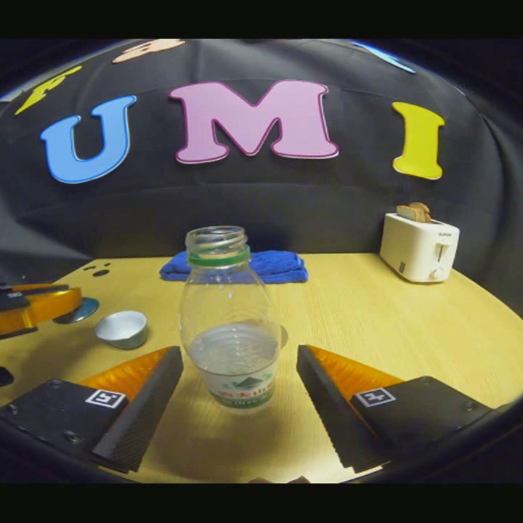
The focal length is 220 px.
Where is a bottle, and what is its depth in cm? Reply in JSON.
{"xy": [229, 327], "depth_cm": 12.9}
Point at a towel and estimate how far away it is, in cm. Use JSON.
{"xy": [278, 266], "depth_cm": 51.4}
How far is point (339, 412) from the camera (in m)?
0.07
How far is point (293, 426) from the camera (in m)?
0.17
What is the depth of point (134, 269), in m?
0.59
